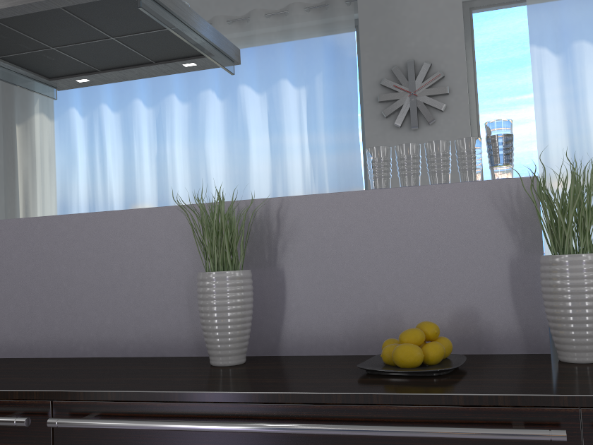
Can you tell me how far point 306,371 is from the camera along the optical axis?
4.88 feet

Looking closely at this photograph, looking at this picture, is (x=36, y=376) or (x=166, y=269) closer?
(x=36, y=376)

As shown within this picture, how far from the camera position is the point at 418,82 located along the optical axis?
4.48 metres

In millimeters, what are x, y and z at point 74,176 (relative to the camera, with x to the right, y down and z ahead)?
(-1927, -395, 5449)

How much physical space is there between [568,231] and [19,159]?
518cm

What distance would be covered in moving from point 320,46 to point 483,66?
4.08 feet

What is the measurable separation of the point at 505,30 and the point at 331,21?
51.0 inches

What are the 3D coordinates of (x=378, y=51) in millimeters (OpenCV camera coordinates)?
(608, -1264, 4636)

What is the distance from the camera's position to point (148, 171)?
520 centimetres

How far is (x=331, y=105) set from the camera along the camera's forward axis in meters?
4.80

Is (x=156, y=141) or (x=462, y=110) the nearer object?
(x=462, y=110)

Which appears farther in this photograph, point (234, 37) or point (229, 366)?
point (234, 37)

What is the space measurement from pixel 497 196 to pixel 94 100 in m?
4.51

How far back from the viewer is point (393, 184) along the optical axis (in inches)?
179

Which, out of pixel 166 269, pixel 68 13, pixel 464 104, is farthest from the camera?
pixel 464 104

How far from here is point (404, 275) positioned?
1.67m

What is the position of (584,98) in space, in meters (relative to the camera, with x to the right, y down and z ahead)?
(1.99, -0.85, 4.32)

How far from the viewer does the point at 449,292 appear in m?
1.63

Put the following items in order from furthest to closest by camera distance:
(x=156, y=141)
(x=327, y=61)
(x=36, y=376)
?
(x=156, y=141), (x=327, y=61), (x=36, y=376)

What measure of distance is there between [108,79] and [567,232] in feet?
7.59

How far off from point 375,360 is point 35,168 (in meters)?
4.83

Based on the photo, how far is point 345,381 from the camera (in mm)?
1340

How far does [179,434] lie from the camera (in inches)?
51.8
